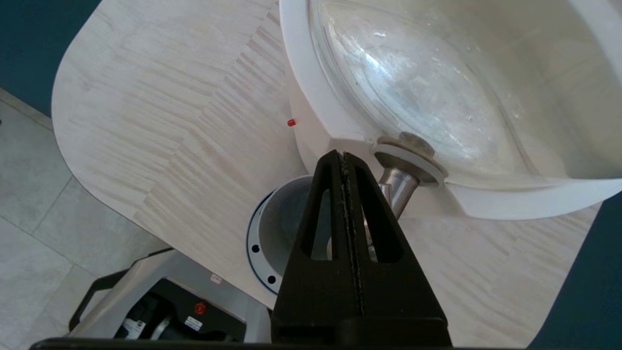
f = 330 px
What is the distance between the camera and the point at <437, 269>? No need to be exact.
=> 36 centimetres
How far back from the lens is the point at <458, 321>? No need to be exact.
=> 35 centimetres
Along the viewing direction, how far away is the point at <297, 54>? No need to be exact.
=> 14 centimetres
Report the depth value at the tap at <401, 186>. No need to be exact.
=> 14 centimetres
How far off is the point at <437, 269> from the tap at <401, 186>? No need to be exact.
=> 26 centimetres
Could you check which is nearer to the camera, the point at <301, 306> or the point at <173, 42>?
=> the point at <301, 306>
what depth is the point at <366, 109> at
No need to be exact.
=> 14 centimetres
